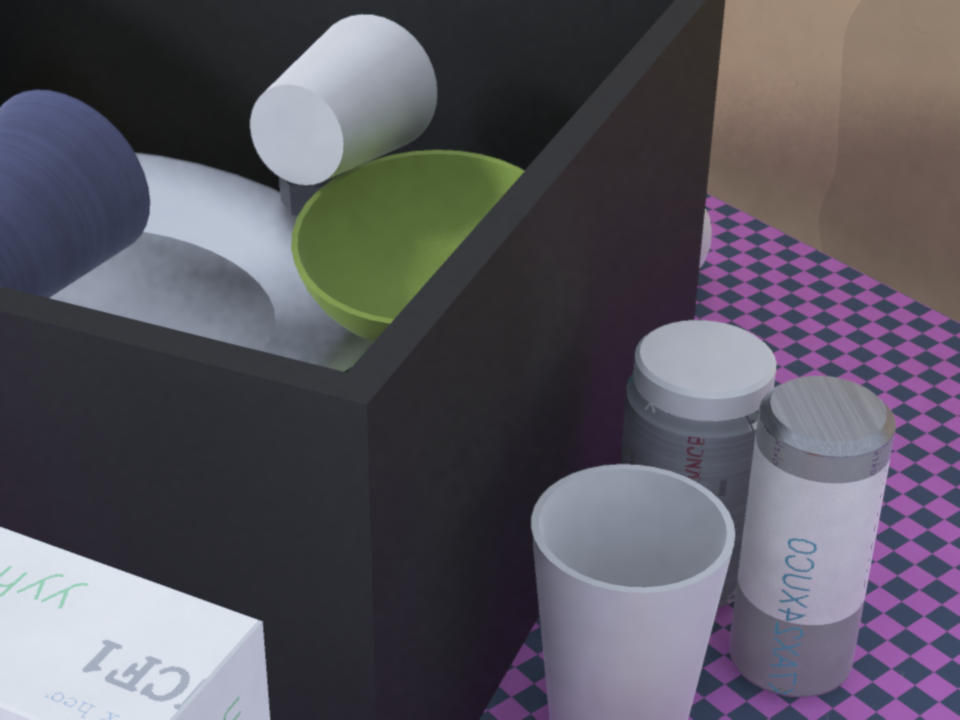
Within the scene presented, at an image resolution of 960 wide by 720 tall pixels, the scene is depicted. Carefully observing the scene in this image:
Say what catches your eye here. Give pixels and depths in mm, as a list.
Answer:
- cup (345, 101): 770 mm

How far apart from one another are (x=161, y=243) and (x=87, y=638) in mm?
430

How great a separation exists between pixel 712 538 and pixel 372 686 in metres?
0.154

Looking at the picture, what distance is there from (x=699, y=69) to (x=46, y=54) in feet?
1.337

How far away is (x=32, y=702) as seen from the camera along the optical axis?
0.417 m

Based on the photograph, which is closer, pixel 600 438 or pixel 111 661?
pixel 111 661

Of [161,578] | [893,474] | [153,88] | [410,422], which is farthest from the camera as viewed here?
[153,88]

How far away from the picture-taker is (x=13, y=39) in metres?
0.994

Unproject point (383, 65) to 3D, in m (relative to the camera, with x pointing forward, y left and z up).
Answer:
(0.797, 0.046, 0.140)

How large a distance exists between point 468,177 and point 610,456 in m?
0.151

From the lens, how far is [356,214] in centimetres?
80.8

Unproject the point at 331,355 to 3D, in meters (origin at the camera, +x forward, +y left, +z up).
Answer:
(0.762, 0.067, 0.002)

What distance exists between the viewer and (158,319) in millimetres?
782

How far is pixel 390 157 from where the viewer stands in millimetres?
808

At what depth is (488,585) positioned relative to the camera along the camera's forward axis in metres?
0.667

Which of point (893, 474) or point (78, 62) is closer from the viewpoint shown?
point (893, 474)

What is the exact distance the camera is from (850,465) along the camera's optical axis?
2.101 ft

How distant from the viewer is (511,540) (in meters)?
0.684
